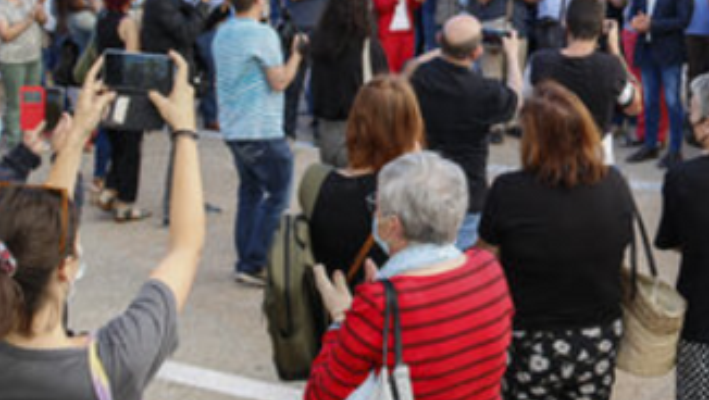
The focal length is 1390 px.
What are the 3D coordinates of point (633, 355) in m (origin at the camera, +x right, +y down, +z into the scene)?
(0.99, 0.55, 4.91)

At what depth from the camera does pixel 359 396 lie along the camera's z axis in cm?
384

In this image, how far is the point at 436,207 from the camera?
389 centimetres

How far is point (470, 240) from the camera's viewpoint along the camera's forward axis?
23.1ft

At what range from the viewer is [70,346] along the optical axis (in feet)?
11.3

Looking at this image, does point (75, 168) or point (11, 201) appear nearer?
point (11, 201)

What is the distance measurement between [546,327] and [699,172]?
0.77m

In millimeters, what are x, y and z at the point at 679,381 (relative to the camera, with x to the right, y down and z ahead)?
(1182, 663, 5015)

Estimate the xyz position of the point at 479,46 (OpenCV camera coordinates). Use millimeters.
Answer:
(599, -735, 6643)

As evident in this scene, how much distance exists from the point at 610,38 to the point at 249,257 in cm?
275

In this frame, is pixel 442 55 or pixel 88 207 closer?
pixel 442 55

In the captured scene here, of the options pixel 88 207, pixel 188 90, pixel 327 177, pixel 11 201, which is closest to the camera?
pixel 11 201

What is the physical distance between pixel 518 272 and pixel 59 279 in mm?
1728

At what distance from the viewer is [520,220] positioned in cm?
463

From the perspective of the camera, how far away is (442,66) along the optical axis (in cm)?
664

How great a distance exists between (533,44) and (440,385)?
10619mm

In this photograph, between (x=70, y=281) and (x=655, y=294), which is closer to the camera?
(x=70, y=281)

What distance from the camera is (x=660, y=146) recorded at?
12309 mm

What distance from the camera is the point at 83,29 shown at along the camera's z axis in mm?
11305

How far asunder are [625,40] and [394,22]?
218cm

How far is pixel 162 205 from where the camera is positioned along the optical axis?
436 inches

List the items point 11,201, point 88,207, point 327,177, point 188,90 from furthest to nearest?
point 88,207 > point 327,177 > point 188,90 > point 11,201

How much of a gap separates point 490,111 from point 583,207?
2.04m
